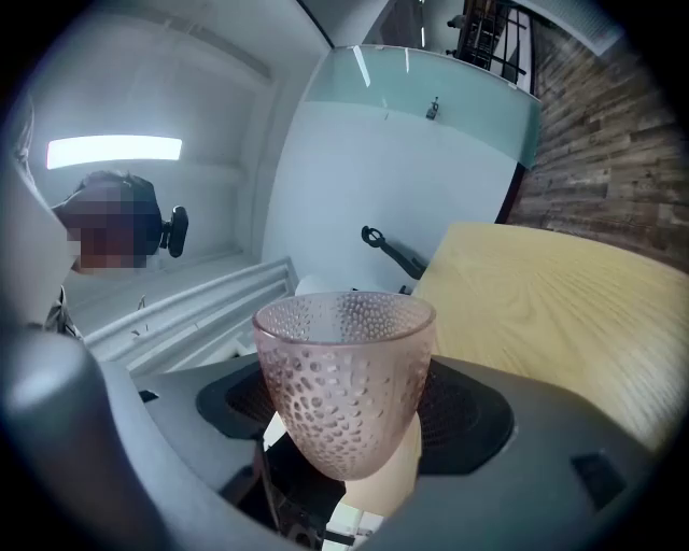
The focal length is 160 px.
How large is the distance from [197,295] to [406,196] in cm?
186.5

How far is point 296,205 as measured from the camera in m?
1.69

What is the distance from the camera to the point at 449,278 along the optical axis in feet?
1.08

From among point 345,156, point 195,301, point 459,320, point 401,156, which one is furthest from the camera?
point 345,156

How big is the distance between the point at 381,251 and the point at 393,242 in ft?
0.45

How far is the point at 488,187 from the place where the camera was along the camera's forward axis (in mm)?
1018

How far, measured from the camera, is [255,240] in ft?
6.94

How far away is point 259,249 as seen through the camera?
2.12 meters

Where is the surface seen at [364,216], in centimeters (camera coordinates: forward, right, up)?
(147.1, 17.2, 52.8)

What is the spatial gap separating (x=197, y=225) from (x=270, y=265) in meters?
1.28

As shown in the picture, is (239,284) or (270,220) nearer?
(239,284)

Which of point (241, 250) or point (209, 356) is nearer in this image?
point (209, 356)

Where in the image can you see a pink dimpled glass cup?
(346,386)

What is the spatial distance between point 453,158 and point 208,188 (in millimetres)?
2764

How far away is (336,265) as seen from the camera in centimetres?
172.2

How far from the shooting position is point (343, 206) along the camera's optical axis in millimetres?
1508

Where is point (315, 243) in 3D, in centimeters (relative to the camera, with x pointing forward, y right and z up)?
(173.9, -32.7, 32.2)

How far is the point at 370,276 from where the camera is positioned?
161.6 centimetres
